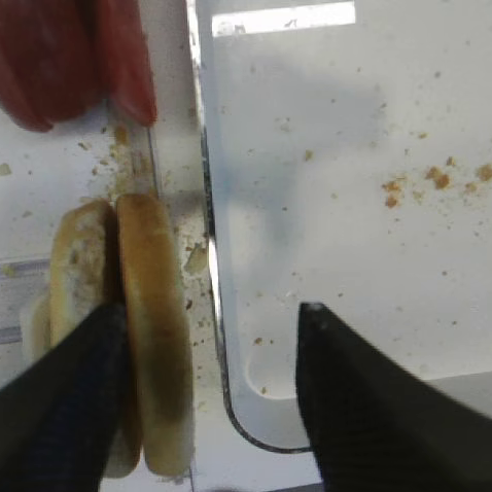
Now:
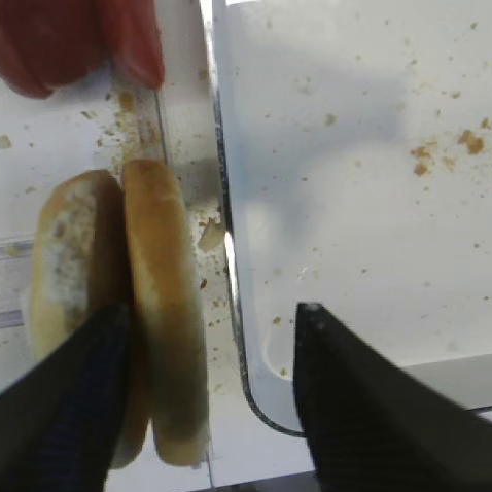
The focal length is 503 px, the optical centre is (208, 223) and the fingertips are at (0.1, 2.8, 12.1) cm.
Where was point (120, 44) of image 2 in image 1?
[117, 86]
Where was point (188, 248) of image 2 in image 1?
[176, 270]
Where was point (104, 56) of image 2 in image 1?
[102, 96]
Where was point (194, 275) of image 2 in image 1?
[181, 295]
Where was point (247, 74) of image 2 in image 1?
[233, 114]
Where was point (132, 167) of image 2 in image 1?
[127, 200]
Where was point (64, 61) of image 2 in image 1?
[65, 100]
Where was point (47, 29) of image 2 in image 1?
[52, 72]
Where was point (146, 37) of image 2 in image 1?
[141, 82]
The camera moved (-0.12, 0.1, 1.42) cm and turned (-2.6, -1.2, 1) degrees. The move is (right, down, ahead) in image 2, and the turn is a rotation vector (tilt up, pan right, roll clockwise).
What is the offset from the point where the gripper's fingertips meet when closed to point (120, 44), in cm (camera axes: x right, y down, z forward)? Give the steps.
Match in image 1: (117, 86)
Lens distortion: small
Corrected for the turn = (117, 86) rotated by (2.6, 1.2, -1) degrees = (124, 63)
Parallax in y = 63 − 44 = 19 px
Pixels from centre = 63 − 223 = -160 px
Depth = (focal length × move down − pixels from centre × move ahead) / parallax = (503 × 0.1 − (-160) × 1.42) / 19 = (50.3 − (-227.2)) / 19 = 277.5 / 19 = 14.6 cm
Right of the camera = (x − centre x) × depth / focal length = (120 − 208) × 14.6 / 503 = -2.6 cm
Down from the camera = (y − centre y) × depth / focal length = (44 − 223) × 14.6 / 503 = -5.2 cm
From the fingertips = (right, down, depth) − fingertips = (-2.6, -5.2, 14.6) − (0.1, 2.8, 12.1) = (-2.7, -8.0, 2.5) cm
Would the fingertips close on that exact spot? no
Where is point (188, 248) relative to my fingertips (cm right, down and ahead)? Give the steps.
Match in image 1: (176, 270)
Lens distortion: small
Corrected for the turn = (176, 270) rotated by (2.6, 1.2, -1) degrees = (187, 247)
Parallax in x = 187 − 188 = -1 px, too small to triangulate
Depth ≈ 12.0 cm
Right of the camera = (x − centre x) × depth / focal length = (188 − 208) × 12.0 / 503 = -0.5 cm
Down from the camera = (y − centre y) × depth / focal length = (248 − 223) × 12.0 / 503 = 0.6 cm
From the fingertips = (right, down, depth) − fingertips = (-0.5, 0.6, 12.0) − (0.1, 2.8, 12.1) = (-0.6, -2.2, -0.1) cm
Would the fingertips close on that exact spot? no
